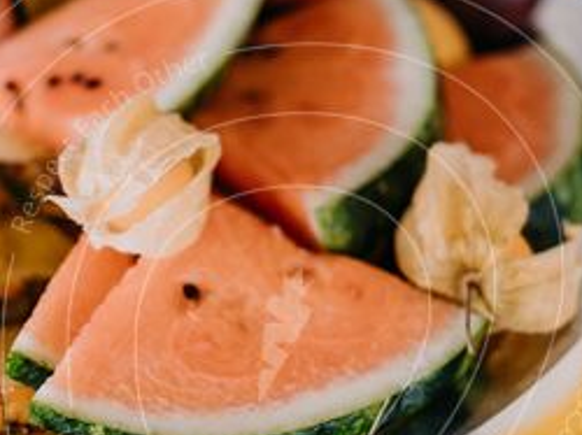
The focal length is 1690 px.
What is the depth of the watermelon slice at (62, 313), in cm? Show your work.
Opposite edges: (108, 249), (11, 380)
Real span ≈ 4.2 cm
Span in the image = √((108 − 11)² + (380 − 249)²) = 163 px
Depth = focal length × real span / span in the image = 1690 × 4.2 / 163 = 43.5 cm
